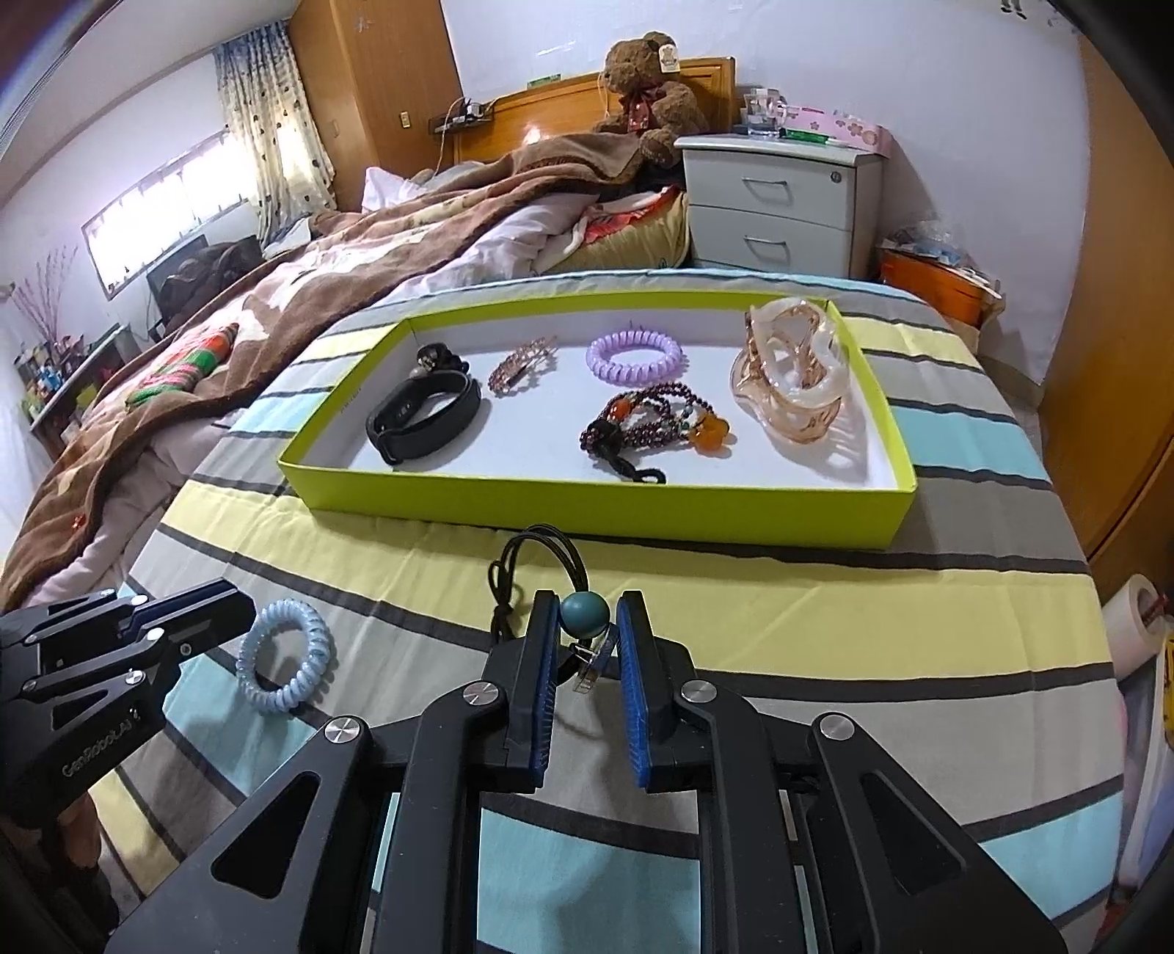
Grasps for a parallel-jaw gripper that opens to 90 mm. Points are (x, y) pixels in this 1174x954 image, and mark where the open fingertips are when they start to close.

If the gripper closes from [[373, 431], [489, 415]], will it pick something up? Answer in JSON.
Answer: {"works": true}

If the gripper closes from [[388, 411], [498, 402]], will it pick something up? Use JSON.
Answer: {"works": true}

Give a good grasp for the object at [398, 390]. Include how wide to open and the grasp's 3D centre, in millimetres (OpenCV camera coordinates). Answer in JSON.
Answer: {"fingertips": [[360, 437], [500, 421]], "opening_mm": 90, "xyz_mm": [-86, -34, 231]}

